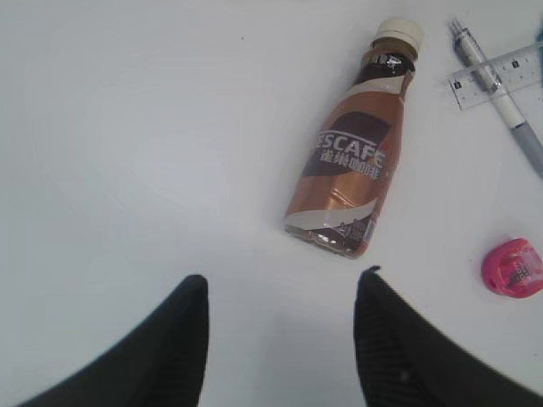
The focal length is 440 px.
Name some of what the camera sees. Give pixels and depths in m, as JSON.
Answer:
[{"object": "bottle", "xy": [356, 166], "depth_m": 0.267}]

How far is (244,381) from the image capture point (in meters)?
0.309

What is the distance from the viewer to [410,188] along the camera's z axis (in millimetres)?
328

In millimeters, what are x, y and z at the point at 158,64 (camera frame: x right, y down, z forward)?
(-83, -102, 319)

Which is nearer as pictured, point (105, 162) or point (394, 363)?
point (394, 363)

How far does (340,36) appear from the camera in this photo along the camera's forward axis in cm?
33.2

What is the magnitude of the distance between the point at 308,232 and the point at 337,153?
5.2 centimetres

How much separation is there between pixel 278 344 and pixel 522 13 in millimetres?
319

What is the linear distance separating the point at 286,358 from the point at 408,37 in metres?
0.236

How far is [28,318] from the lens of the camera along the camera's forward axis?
0.300m

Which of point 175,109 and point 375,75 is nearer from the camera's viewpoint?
point 375,75

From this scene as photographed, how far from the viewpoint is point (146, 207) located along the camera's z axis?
0.311 meters

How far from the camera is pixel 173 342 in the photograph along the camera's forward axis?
0.283 feet

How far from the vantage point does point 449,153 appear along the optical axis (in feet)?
1.092

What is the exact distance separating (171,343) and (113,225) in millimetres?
241

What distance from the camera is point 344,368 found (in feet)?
1.034

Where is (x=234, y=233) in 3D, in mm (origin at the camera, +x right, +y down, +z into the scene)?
(-26, 22, 315)
